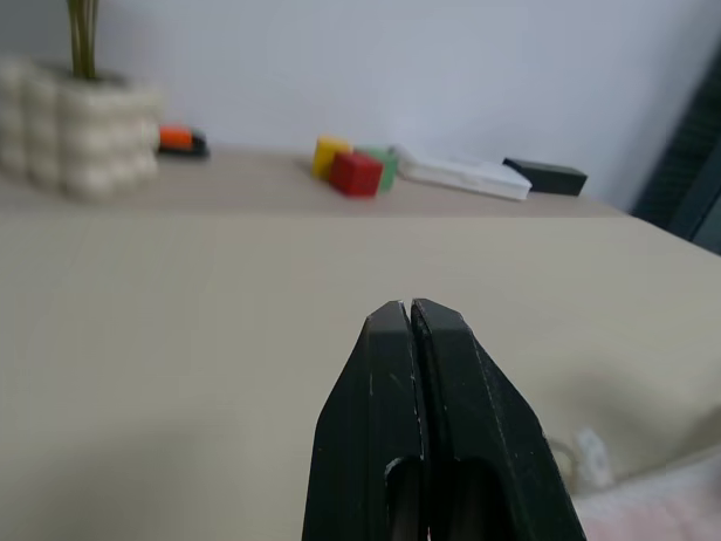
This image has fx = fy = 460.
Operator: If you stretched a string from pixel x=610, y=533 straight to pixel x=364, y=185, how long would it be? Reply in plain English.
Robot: 40.1 cm
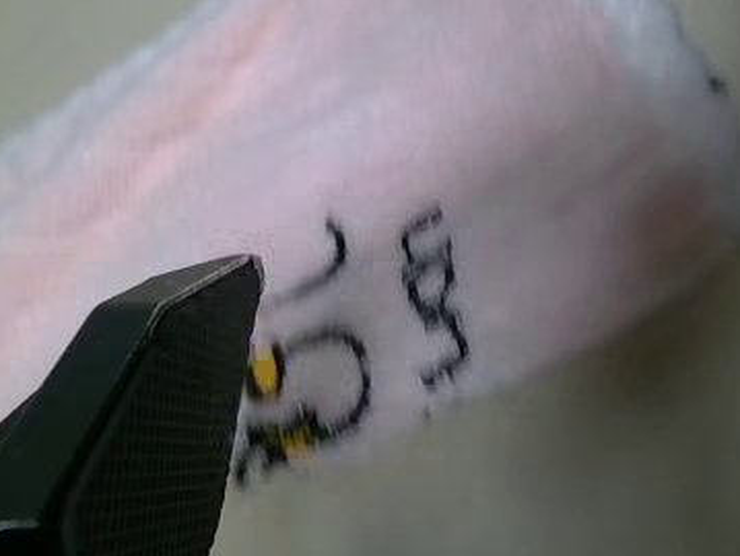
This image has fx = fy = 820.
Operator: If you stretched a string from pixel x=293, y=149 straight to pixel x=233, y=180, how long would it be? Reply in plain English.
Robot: 1.5 cm
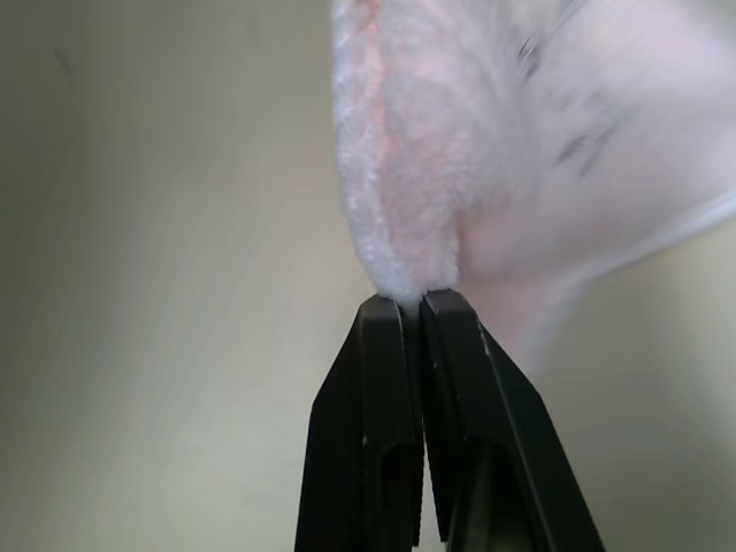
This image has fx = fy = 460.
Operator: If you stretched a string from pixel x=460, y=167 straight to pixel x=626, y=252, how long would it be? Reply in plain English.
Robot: 8.1 cm
